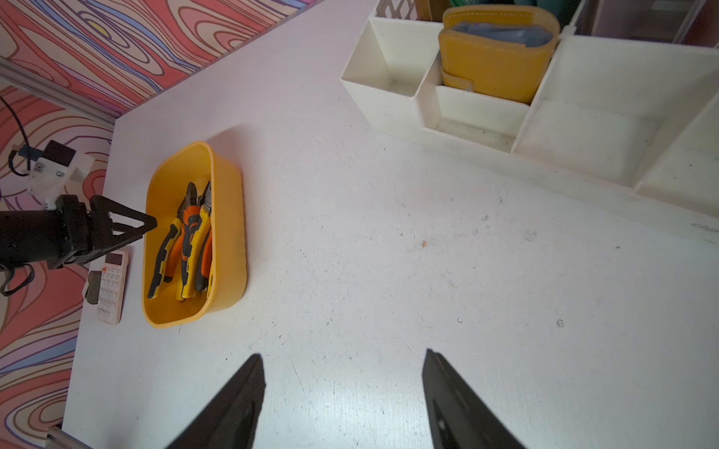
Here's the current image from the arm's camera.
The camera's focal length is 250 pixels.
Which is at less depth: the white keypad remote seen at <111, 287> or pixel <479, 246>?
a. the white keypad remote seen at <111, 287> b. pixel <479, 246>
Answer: b
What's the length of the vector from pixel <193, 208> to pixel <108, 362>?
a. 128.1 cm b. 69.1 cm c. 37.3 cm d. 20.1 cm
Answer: c
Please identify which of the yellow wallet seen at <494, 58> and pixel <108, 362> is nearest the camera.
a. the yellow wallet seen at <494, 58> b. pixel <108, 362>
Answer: a
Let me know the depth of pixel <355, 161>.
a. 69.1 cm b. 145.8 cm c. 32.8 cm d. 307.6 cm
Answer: c
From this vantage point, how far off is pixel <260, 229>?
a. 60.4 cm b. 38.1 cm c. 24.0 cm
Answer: b
